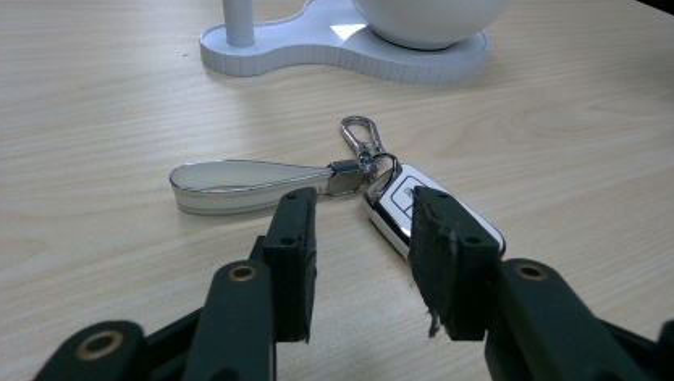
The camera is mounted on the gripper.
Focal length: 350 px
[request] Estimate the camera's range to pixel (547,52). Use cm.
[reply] ~34.2 centimeters
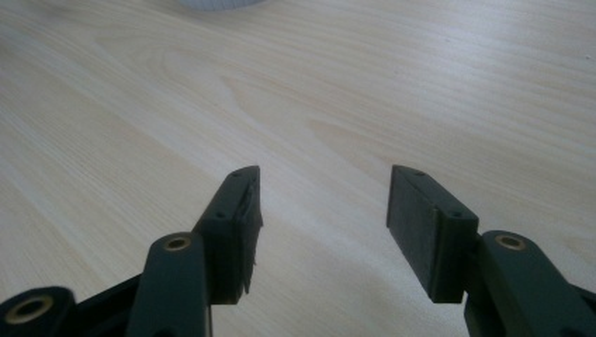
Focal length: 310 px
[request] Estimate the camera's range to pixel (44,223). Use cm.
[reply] ~18.8 centimeters
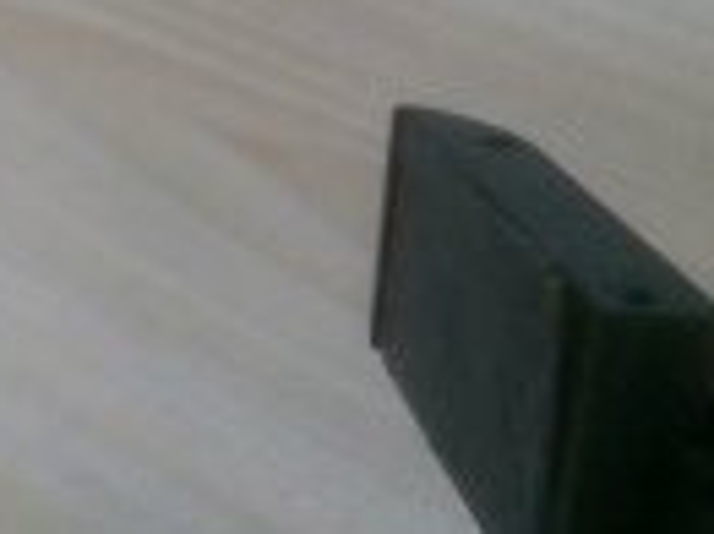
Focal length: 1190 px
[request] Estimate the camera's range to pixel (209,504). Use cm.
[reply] ~15.6 centimeters
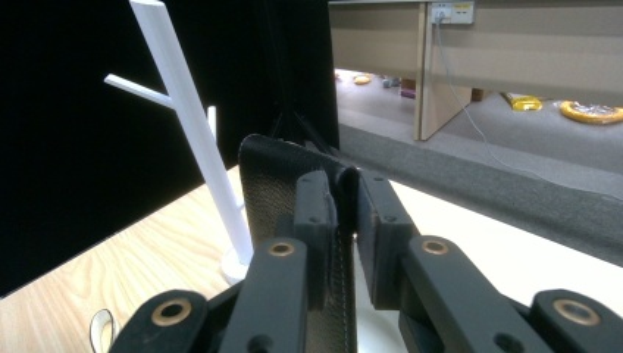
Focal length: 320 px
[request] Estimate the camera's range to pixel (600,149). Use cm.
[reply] ~152.1 centimeters
